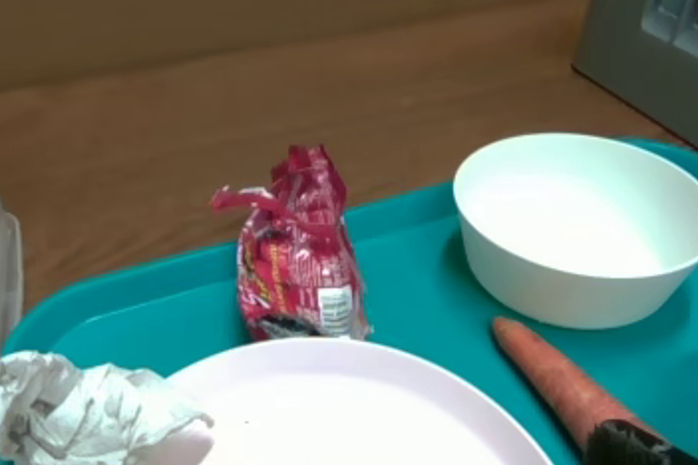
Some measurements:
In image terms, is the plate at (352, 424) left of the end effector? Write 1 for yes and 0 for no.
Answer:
0
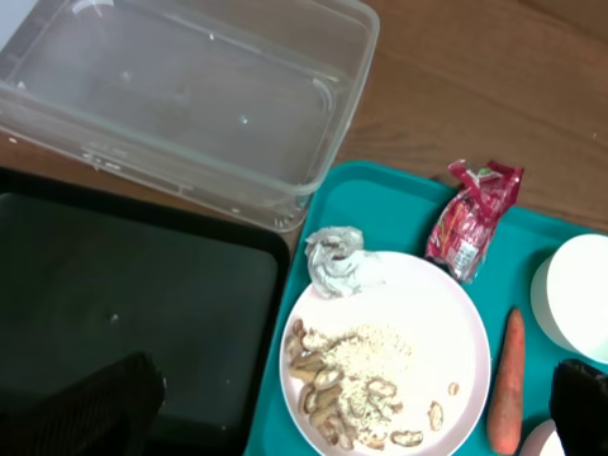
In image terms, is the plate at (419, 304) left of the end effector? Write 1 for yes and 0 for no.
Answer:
0
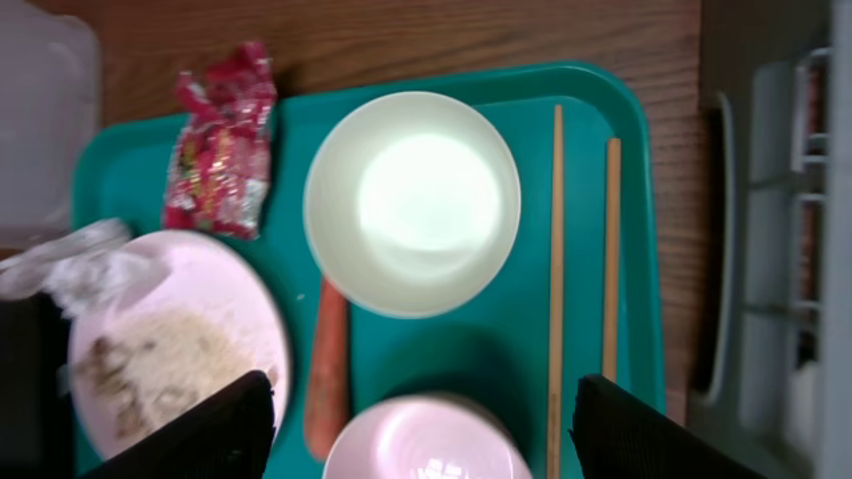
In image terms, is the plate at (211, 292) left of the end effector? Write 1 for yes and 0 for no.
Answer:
1
